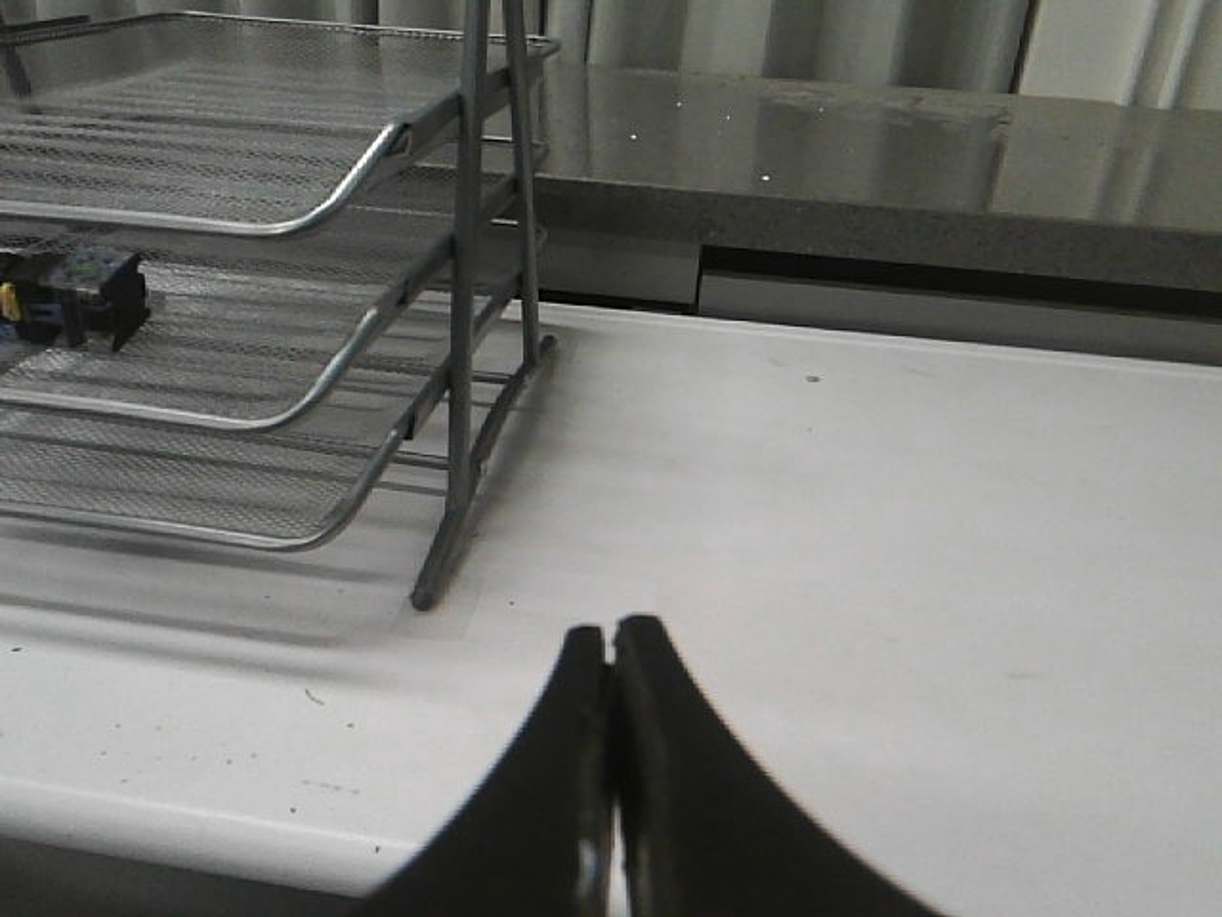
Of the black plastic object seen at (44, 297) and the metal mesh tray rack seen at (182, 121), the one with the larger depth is the metal mesh tray rack.
